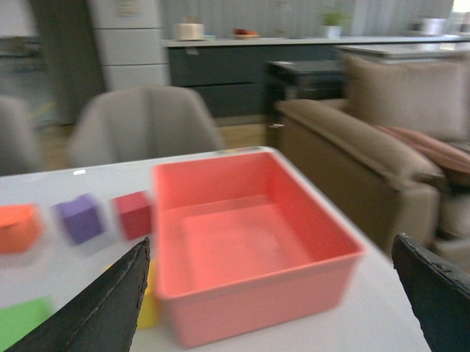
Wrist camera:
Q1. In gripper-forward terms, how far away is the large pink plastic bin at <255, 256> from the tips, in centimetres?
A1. 28.9 cm

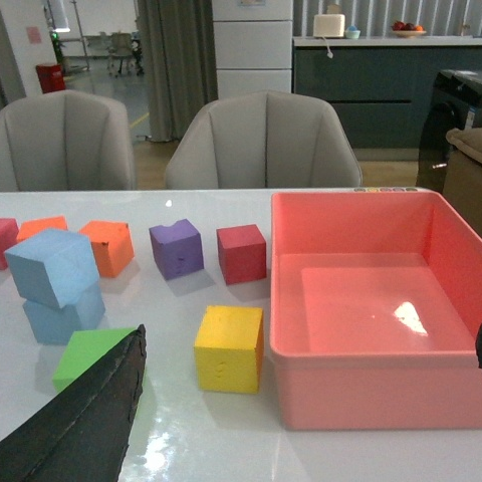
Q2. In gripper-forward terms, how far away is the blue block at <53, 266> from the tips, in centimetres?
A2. 26.9 cm

